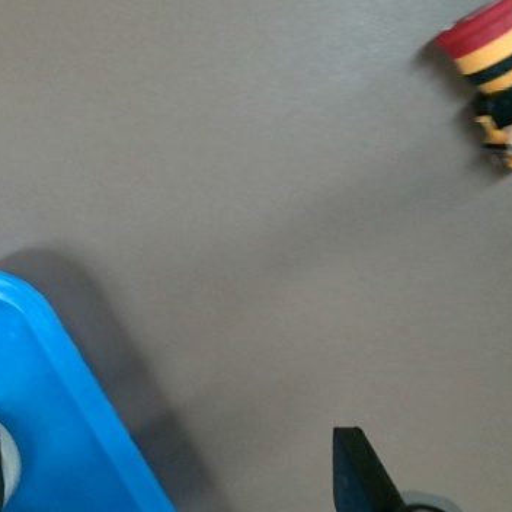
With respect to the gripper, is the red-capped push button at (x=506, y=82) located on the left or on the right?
right
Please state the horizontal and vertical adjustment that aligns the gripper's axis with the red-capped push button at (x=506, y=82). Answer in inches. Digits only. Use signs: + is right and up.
(6, 5)
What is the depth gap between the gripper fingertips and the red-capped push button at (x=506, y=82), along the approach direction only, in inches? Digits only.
4
